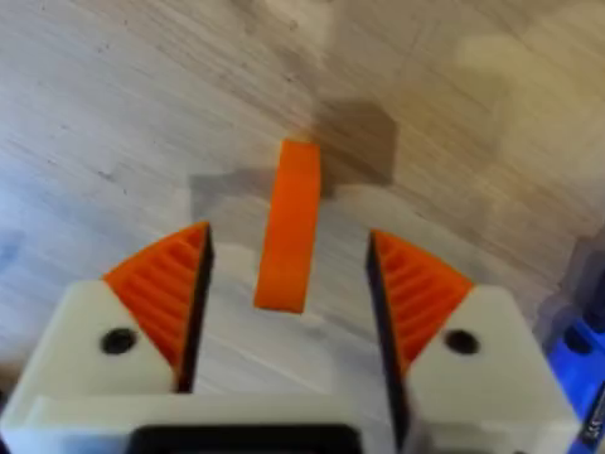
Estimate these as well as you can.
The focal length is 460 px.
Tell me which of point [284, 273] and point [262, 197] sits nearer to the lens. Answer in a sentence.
Between point [284, 273] and point [262, 197], the one more in the foreground is point [284, 273].
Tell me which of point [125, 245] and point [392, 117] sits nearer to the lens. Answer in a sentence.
Between point [125, 245] and point [392, 117], the one more in the foreground is point [392, 117].
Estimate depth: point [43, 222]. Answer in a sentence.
Looking through the camera, point [43, 222] is about 26.0 centimeters away.
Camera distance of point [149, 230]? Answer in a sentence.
Point [149, 230] appears at a camera distance of 26.2 centimeters.
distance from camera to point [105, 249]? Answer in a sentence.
Relative to the camera, point [105, 249] sits at a depth of 26.8 centimeters.
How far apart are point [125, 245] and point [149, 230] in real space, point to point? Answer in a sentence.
distance from point [125, 245] to point [149, 230] is roughly 1.9 centimeters
